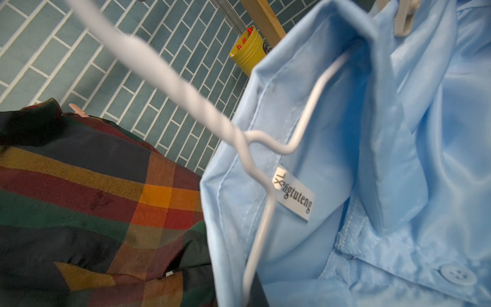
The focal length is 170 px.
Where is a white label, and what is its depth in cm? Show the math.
Pixel: (295, 196)
Edges: (283, 205), (301, 183)
Size in the image = √((301 − 283)² + (205 − 183)²) = 28 px
True size ≈ 1.5 cm
Depth = focal length × true size ÷ size in the image = 170 × 1.5 ÷ 28 = 9.1 cm
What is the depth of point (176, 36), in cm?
61.6
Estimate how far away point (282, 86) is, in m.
0.07
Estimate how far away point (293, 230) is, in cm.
9.7
